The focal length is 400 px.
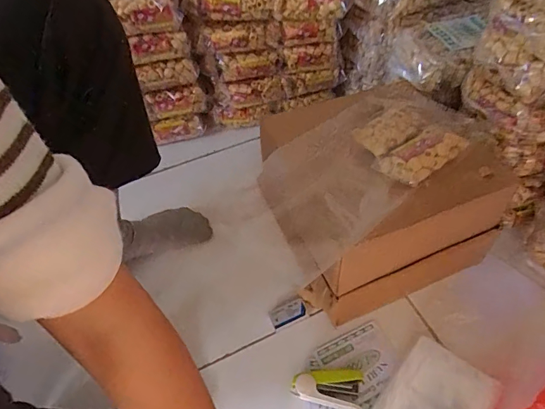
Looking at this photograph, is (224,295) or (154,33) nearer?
(154,33)

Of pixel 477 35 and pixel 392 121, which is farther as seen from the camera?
pixel 477 35

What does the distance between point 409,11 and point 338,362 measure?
0.581 m

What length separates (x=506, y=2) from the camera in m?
0.455

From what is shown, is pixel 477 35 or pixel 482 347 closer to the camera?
pixel 482 347

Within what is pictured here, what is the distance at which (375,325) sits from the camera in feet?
1.806

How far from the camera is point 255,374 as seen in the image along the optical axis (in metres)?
0.537

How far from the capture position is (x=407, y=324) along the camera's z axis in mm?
539

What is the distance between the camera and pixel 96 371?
0.274 meters

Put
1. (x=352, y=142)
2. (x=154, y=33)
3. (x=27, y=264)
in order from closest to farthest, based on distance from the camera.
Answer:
1. (x=27, y=264)
2. (x=352, y=142)
3. (x=154, y=33)

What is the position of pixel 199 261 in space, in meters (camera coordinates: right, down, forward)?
(-0.142, 0.113, 0.797)

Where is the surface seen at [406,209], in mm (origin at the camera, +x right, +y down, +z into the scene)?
(151, 5, 436)

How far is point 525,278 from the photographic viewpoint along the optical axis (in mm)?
561

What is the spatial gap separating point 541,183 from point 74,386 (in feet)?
2.210

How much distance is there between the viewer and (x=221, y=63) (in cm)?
74.8

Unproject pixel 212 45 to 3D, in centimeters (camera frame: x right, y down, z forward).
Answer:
(-10.4, -28.1, 72.0)

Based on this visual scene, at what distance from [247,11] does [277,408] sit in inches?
23.77

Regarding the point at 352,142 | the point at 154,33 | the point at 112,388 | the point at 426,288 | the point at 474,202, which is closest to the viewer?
the point at 112,388

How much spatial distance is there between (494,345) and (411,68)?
43.6cm

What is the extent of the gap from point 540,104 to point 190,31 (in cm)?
56.4

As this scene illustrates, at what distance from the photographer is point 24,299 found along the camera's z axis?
0.226 metres

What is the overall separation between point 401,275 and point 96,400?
39.3 cm

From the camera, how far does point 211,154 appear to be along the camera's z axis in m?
0.848
